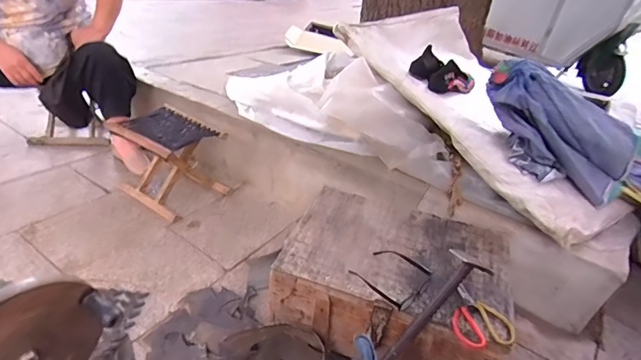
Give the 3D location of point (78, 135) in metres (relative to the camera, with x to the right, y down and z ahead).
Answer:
(-1.063, -0.194, 1.761)

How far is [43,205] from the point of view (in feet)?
4.441

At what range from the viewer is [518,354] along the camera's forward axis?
997 millimetres

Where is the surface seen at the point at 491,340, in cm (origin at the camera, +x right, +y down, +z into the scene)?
(32.6, 30.7, 76.0)

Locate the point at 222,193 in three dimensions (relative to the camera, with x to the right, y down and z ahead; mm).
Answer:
(-371, 50, 1517)

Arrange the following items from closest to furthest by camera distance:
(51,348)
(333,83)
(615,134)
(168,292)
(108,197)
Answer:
(51,348), (615,134), (168,292), (333,83), (108,197)

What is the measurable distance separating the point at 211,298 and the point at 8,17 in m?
1.123

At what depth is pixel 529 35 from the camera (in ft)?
8.194

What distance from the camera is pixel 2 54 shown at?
131.2 centimetres

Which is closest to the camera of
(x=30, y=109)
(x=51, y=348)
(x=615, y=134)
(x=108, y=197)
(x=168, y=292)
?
(x=51, y=348)

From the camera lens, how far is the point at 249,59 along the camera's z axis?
2.307m

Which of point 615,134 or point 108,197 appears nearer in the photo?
point 615,134

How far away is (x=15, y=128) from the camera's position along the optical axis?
1.759 meters

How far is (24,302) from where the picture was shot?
14.91 inches

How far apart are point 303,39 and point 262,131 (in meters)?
1.381

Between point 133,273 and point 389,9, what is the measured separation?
52.53 inches

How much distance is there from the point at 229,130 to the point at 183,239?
0.463 metres

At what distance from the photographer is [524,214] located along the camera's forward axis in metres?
1.030

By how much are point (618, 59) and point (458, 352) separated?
6.913 feet

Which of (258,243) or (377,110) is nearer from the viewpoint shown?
(377,110)

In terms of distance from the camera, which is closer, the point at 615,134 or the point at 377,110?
the point at 615,134

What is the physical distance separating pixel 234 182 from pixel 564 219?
113.3cm

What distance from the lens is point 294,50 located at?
7.836ft
